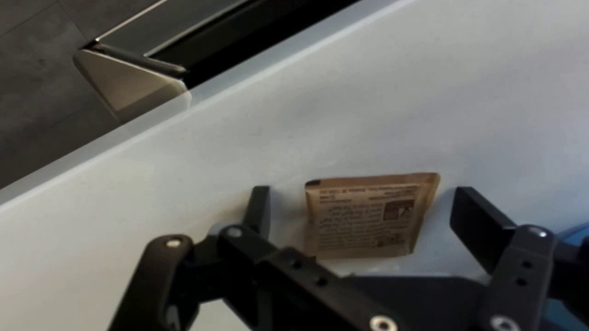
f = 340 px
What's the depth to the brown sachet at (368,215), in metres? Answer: I'd estimate 0.153 metres.
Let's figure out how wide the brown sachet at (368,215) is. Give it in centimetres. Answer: 5.3 centimetres or so.
